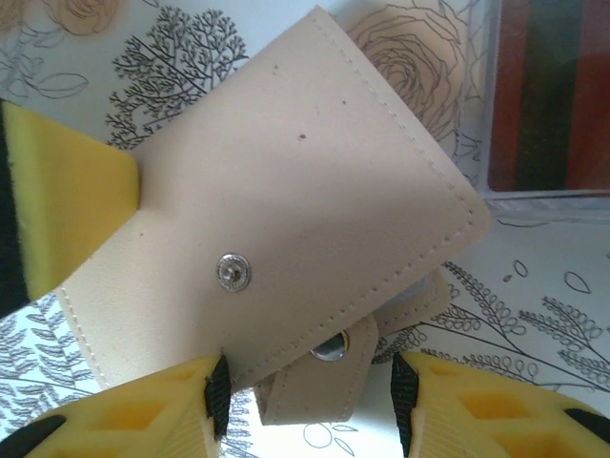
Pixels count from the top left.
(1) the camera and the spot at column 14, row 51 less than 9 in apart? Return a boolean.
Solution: True
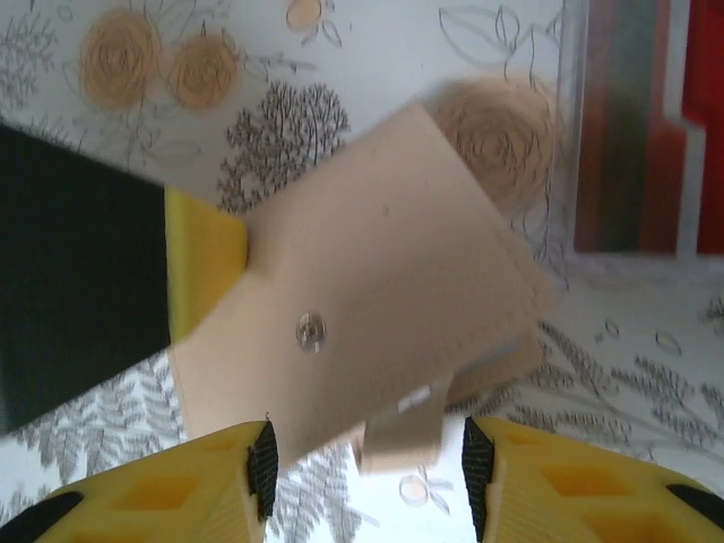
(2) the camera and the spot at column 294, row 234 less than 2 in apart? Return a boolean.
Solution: False
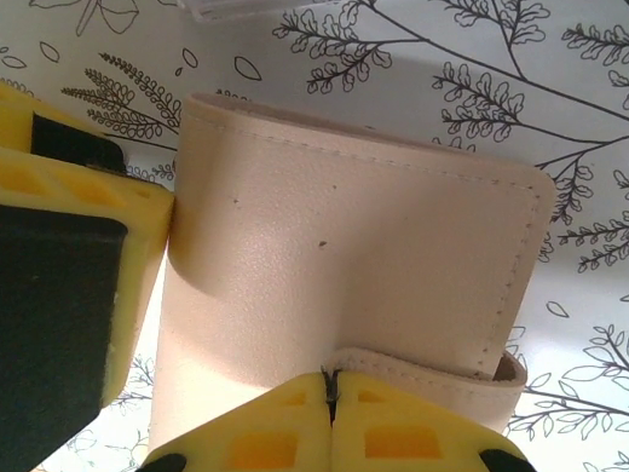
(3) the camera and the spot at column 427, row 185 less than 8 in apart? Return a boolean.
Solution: True
